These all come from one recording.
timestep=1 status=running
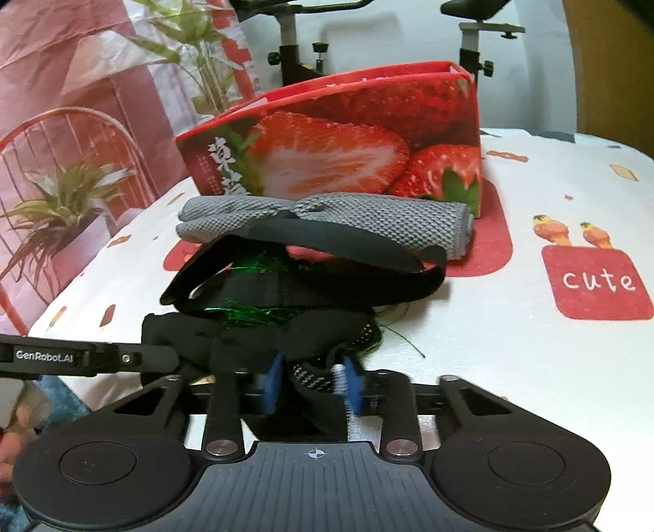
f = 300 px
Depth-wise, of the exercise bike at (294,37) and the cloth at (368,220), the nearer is the cloth.
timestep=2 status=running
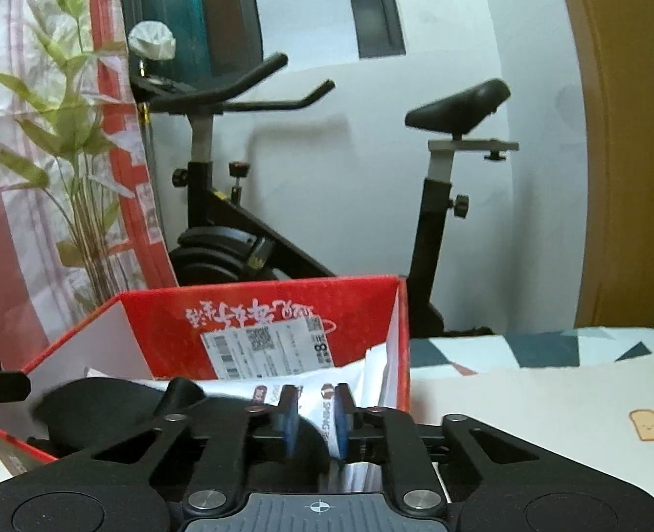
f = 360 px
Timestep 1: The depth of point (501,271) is 18.9 cm.
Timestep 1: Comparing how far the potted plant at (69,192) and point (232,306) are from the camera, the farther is the potted plant at (69,192).
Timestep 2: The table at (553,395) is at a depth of 29.6 cm.
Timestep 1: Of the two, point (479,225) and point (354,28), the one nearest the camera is point (479,225).
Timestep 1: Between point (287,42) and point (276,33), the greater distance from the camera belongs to point (276,33).
